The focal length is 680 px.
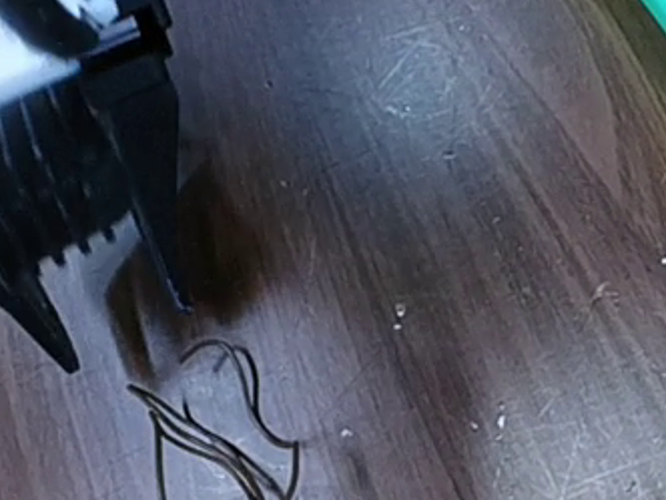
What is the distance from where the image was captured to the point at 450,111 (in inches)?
9.47

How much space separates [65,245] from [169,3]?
0.149m

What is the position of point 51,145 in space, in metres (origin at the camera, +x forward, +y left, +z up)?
(0.173, 0.077, 0.027)

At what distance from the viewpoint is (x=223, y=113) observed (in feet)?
0.869

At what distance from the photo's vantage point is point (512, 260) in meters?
0.220

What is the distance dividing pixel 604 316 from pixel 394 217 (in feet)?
0.259

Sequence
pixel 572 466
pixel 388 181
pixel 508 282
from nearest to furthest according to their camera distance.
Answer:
pixel 572 466, pixel 508 282, pixel 388 181

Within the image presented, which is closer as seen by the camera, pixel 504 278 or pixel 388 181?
pixel 504 278

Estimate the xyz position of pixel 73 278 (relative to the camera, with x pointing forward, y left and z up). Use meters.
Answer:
(0.261, 0.104, -0.012)

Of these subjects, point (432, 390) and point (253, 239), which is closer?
point (432, 390)

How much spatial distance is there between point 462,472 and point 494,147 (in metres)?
0.111

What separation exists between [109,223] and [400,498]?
12.3 cm

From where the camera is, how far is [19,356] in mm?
257

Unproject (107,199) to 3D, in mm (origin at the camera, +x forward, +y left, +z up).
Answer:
(191, 66, 14)

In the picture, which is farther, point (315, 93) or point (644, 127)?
point (315, 93)

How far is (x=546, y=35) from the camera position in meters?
0.240

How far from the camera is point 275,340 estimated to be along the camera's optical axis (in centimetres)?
23.2

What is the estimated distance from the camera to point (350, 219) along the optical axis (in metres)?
0.238

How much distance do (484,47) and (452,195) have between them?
6.2 centimetres

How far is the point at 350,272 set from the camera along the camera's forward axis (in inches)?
9.17

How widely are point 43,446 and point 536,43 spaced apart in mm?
245

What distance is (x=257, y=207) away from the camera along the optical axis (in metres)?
0.249

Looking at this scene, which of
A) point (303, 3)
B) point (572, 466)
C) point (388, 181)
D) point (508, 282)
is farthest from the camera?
point (303, 3)
